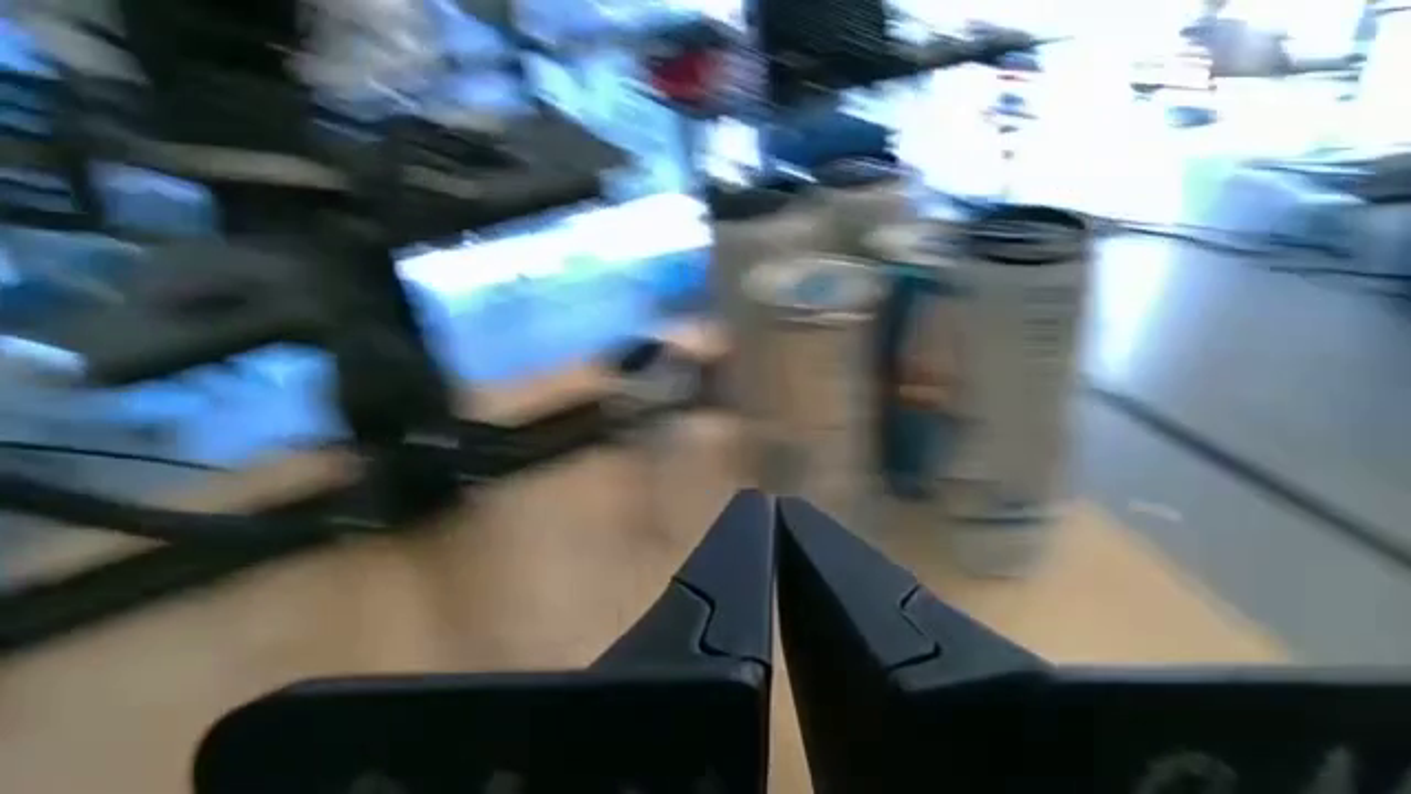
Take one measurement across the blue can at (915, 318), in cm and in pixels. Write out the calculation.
Actual span ≈ 13.4 cm
Edges: (913, 221), (921, 497)
Span in pixels = √((921 − 913)² + (497 − 221)²) = 276 px
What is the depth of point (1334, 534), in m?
1.532
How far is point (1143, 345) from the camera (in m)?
2.233
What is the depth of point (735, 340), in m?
0.336
